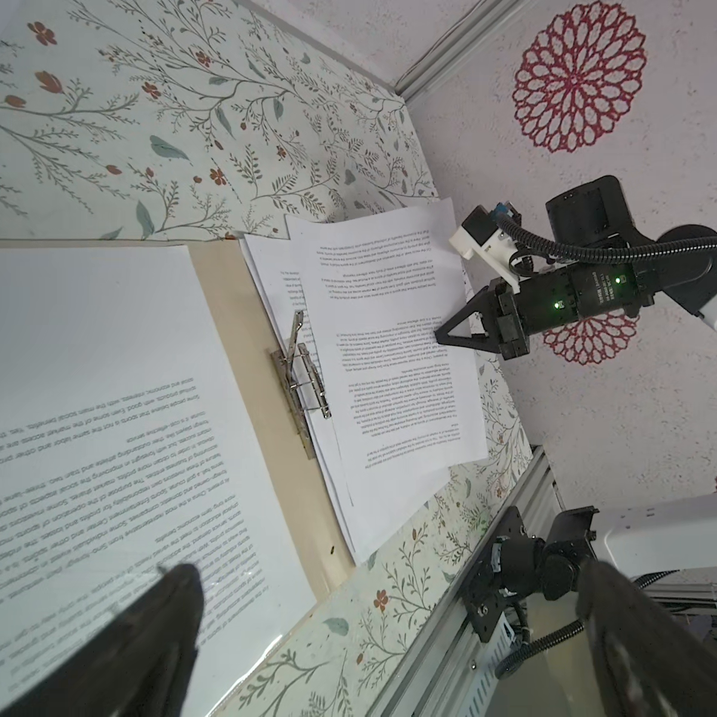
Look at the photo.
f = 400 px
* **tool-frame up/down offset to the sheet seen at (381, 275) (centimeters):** 5 down
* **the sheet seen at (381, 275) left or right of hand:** left
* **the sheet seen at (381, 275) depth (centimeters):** 48
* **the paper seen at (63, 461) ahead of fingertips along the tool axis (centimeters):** 13
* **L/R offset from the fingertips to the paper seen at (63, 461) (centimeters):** 20 to the left
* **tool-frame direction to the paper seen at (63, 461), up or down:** down
